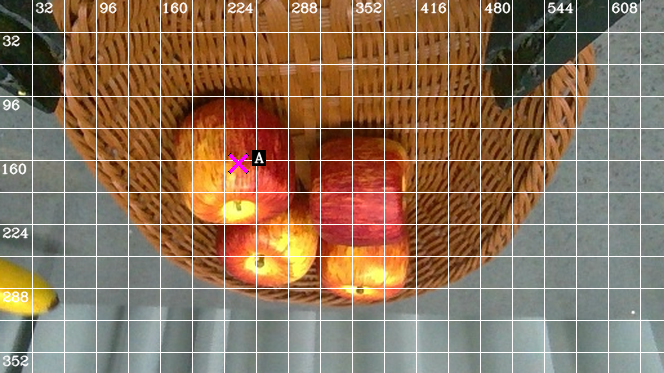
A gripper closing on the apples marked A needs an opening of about 6.3 centimeters.
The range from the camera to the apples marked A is 26.2 centimeters.
